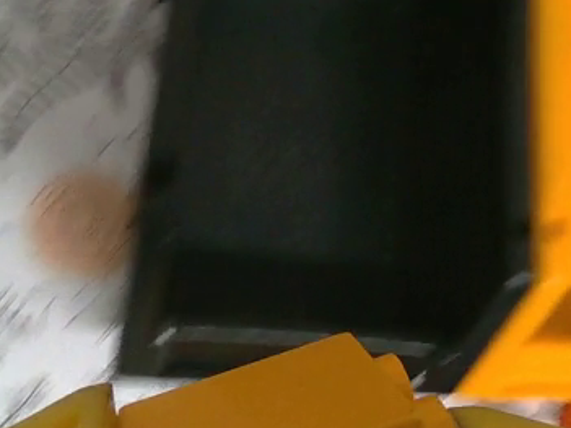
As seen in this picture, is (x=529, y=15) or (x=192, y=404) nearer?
(x=192, y=404)

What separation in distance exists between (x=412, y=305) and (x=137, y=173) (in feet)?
0.382

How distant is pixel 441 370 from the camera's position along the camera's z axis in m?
0.220

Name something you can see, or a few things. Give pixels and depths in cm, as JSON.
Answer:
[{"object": "black bin", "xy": [331, 135], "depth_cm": 26.2}]

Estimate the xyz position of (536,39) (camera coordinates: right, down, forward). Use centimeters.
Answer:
(8.2, -5.7, 20.6)

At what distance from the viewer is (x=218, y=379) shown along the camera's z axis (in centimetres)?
8.8

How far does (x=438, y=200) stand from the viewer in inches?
9.33

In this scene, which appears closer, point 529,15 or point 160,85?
point 160,85

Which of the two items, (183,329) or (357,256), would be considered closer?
(183,329)

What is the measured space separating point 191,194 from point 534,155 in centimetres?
12.3

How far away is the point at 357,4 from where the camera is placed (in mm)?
275

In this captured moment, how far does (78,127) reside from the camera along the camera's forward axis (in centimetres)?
23.6

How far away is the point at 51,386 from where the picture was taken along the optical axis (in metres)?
0.221

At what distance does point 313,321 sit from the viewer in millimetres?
210

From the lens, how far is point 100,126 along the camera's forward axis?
0.782ft

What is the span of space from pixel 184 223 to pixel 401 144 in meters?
0.098

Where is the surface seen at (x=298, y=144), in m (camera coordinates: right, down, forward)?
(0.005, -0.029, 0.258)
